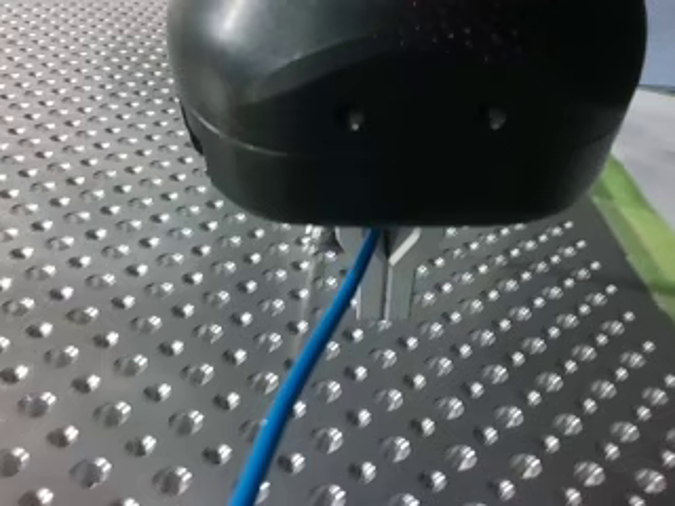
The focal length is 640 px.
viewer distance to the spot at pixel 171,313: 21.8 centimeters
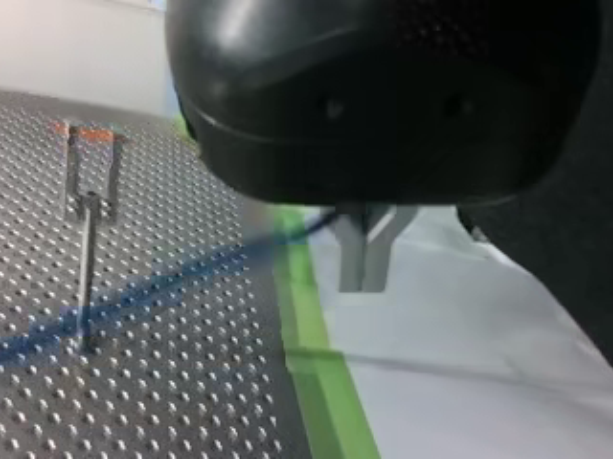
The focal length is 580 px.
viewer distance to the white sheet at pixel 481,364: 52.9 centimeters
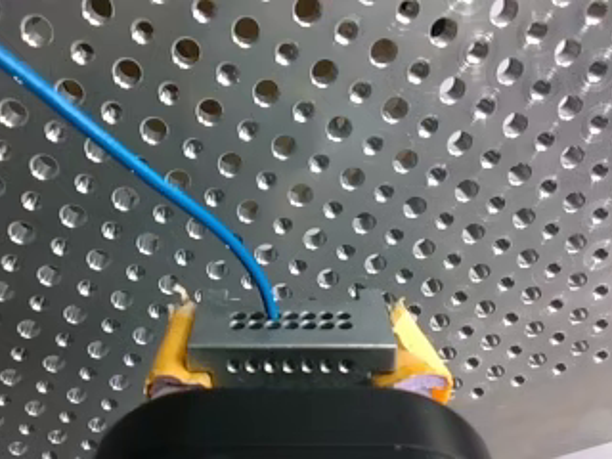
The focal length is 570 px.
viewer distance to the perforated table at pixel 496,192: 22.5 centimeters
